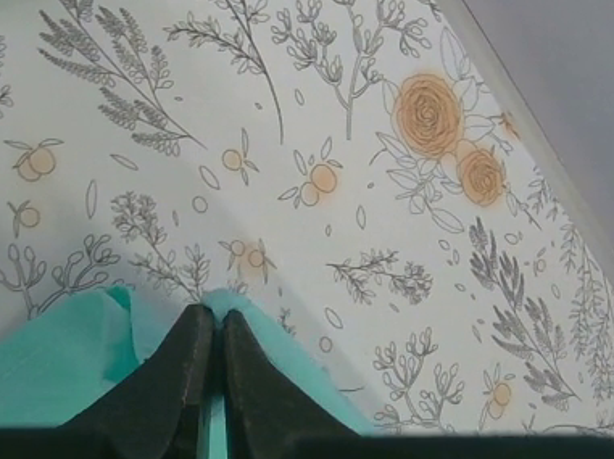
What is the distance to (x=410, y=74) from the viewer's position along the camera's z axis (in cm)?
29.8

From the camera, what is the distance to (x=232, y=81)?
0.25 m

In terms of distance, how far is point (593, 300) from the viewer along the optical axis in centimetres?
35.0

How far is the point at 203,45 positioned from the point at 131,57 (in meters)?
0.03

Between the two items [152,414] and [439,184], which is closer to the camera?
[152,414]

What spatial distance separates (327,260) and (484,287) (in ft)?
0.29

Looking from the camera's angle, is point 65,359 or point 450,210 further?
point 450,210

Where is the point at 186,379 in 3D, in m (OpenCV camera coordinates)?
(-0.019, 0.023, 0.096)

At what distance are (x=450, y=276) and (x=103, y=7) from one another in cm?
19.0

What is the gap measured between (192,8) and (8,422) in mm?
167

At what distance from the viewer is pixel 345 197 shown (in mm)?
276

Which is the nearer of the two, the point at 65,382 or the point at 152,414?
the point at 152,414

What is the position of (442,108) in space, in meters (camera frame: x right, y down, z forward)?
(0.062, -0.056, 0.306)

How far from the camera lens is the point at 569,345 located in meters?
0.34

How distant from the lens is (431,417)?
11.46 inches

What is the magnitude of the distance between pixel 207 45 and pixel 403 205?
4.37 inches

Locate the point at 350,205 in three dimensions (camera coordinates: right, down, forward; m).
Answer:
(0.018, -0.010, 0.276)

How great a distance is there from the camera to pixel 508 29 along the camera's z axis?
328 millimetres

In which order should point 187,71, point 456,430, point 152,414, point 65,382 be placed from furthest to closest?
point 456,430
point 187,71
point 65,382
point 152,414

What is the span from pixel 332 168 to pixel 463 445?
24.1 centimetres

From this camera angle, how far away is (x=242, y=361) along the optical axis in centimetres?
10.5

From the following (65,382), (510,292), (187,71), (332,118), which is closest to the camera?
(65,382)

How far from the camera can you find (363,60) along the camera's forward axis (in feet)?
0.94
